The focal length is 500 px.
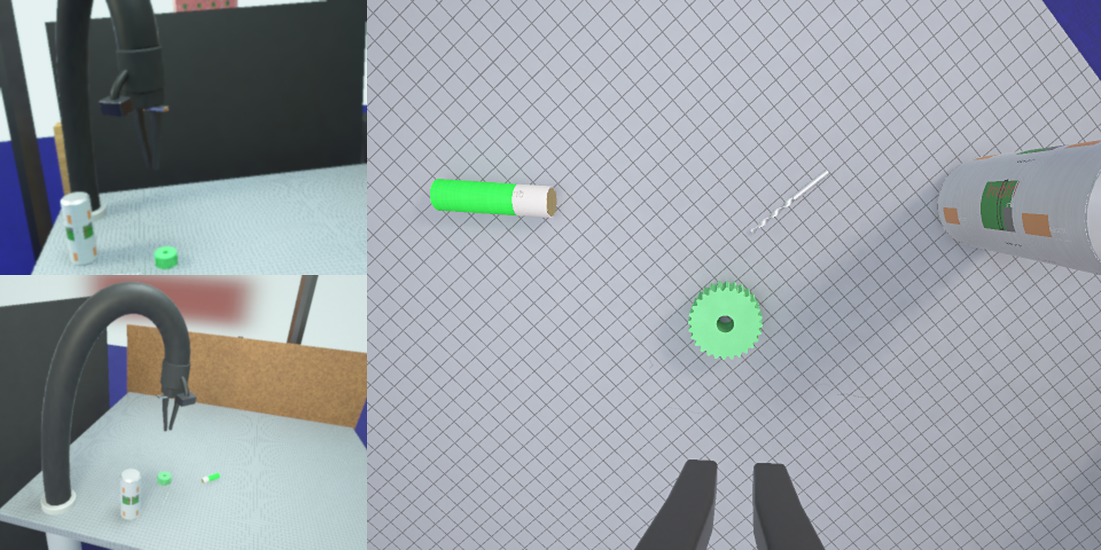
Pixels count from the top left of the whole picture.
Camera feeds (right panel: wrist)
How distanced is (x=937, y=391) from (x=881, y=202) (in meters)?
0.128

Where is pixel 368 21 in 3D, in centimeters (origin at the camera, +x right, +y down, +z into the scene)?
(-20.6, -14.3, 28.1)

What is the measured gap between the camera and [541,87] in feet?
0.944

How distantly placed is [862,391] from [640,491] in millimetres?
160

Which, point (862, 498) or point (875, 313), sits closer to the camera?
point (875, 313)

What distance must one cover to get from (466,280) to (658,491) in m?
0.182

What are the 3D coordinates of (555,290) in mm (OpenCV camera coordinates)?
(-110, 10, 307)

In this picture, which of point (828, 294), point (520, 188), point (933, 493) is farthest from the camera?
point (933, 493)

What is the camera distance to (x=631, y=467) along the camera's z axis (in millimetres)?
327

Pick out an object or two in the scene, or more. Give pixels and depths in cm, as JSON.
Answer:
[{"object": "can", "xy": [1029, 205], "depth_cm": 20.6}, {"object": "gear", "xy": [721, 331], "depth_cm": 28.9}, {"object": "battery", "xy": [493, 198], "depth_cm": 28.0}]

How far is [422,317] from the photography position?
1.015 feet

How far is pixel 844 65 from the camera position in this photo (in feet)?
0.944

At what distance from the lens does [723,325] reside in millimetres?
303

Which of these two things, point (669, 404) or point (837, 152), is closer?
point (837, 152)

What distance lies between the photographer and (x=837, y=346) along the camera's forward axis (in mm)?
315

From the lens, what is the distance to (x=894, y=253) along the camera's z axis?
30.6 cm

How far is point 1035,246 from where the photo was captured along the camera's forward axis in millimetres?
212

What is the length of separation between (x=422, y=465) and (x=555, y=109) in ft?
0.804
